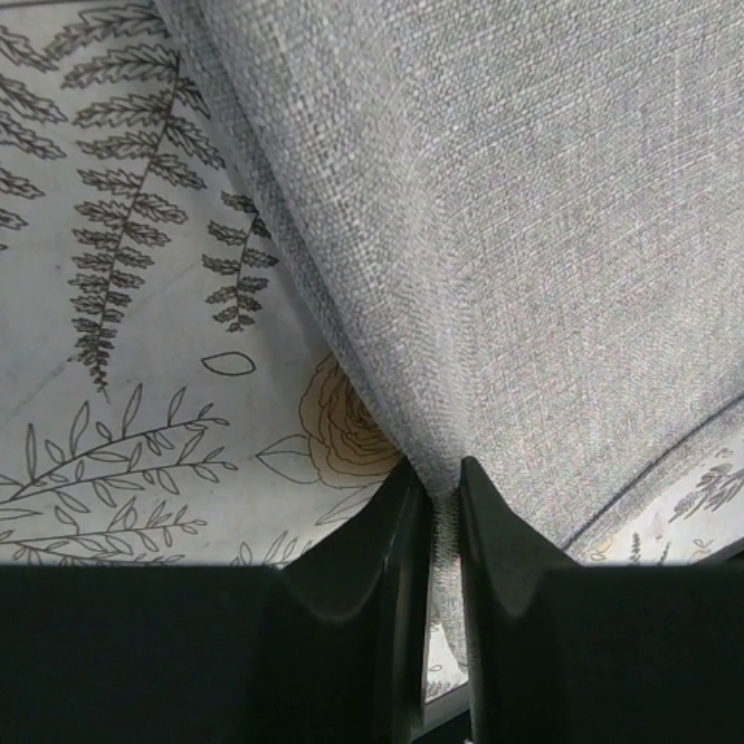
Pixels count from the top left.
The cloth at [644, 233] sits 7 cm from the gripper's fingertips.
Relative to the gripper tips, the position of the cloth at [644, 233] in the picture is higher.
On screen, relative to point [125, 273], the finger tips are lower.
